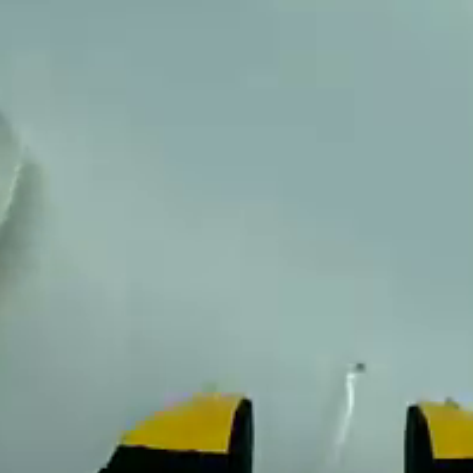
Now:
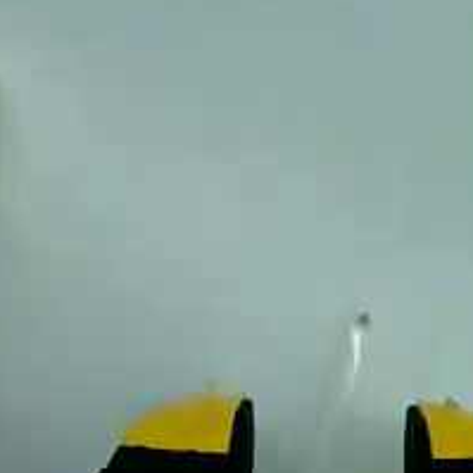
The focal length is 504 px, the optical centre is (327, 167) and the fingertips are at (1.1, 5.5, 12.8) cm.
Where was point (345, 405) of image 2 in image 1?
[343, 444]
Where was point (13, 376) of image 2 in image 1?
[49, 418]
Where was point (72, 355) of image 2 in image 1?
[104, 399]
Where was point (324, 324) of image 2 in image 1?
[324, 369]
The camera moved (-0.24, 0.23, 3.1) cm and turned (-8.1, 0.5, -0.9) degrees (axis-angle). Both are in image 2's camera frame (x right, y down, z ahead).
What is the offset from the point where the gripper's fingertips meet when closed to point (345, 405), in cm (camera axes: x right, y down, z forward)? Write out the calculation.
In image 1: (343, 444)
Lens distortion: too large to triangulate
Estimated depth ~ 13.7 cm
Right of the camera ~ 0.5 cm
Down from the camera ~ 7.0 cm
From the fingertips = (right, down, depth) - fingertips = (0.5, 7.0, 13.7) - (1.1, 5.5, 12.8) = (-0.6, 1.5, 0.9) cm
Between the fingers? maybe
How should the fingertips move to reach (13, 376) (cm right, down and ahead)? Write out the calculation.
In image 1: (49, 418)
Lens distortion: too large to triangulate
Estimated depth ~ 13.4 cm
Right of the camera ~ -10.5 cm
Down from the camera ~ 7.0 cm
From the fingertips = (right, down, depth) - fingertips = (-10.5, 7.0, 13.4) - (1.1, 5.5, 12.8) = (-11.6, 1.5, 0.6) cm
Between the fingers? no
